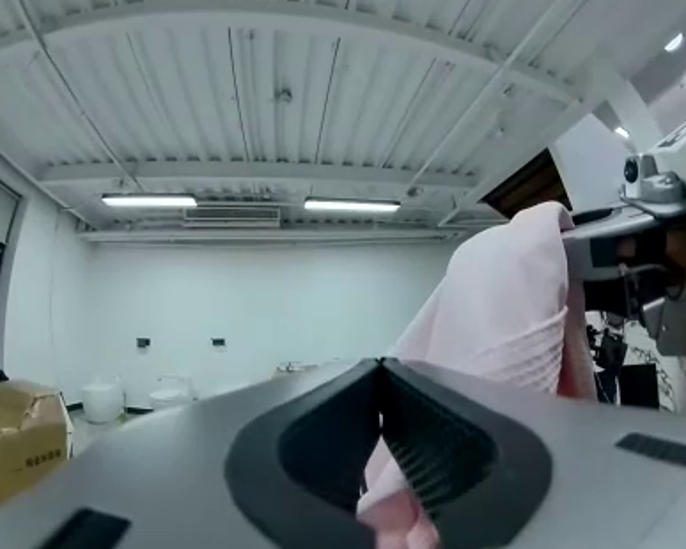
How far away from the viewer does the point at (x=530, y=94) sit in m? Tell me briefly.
The camera is 1.71 m from the point at (x=530, y=94).
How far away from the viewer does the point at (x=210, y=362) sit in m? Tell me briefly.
The camera is 3.62 m from the point at (x=210, y=362).
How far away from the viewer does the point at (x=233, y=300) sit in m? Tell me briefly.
The camera is 3.83 m from the point at (x=233, y=300).
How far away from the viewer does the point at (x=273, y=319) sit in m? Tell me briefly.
The camera is 3.88 m from the point at (x=273, y=319).
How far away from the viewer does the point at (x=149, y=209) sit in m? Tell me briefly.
The camera is 3.29 m from the point at (x=149, y=209).
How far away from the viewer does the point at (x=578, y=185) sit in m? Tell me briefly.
The camera is 1.96 m from the point at (x=578, y=185).
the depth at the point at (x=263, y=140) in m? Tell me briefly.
The point at (x=263, y=140) sits about 2.32 m away.
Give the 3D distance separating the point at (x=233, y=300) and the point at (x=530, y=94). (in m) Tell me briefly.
I get 4.36 m.
